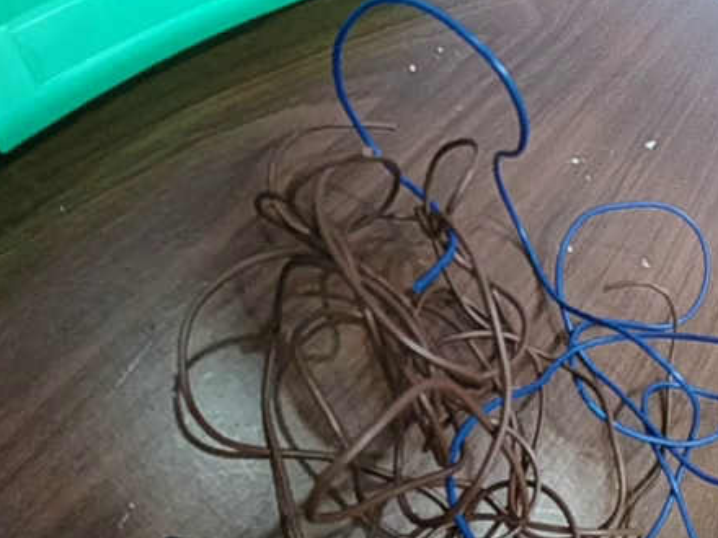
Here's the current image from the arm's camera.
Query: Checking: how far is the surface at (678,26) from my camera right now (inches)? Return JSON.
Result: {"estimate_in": 13.1}
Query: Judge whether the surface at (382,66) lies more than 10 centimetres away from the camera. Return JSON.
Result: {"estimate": true}
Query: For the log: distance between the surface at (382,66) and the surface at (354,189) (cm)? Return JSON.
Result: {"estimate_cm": 6.4}
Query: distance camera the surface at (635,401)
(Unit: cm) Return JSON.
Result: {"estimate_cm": 16.4}
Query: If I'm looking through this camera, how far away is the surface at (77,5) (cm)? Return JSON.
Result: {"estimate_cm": 11.6}
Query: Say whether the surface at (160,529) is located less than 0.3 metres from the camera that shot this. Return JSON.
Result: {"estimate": true}
